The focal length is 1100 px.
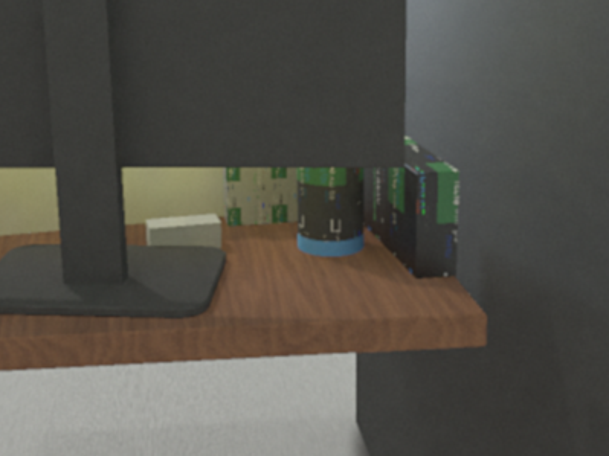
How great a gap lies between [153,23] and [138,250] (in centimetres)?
24.3

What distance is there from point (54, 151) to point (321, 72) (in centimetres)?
24.1

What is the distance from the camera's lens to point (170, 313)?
0.925m

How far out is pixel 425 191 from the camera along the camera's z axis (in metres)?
0.995

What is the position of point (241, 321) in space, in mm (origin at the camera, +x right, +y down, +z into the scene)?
(-52, 78, 923)

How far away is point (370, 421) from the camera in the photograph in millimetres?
2238

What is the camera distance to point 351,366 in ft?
8.782

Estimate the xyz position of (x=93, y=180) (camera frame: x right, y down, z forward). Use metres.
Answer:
(-0.184, -0.041, 0.951)

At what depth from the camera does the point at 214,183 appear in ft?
3.943

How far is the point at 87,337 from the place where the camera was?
897 mm

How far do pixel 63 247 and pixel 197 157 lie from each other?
0.476 feet

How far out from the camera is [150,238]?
3.567 ft

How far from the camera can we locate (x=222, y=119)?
37.63 inches
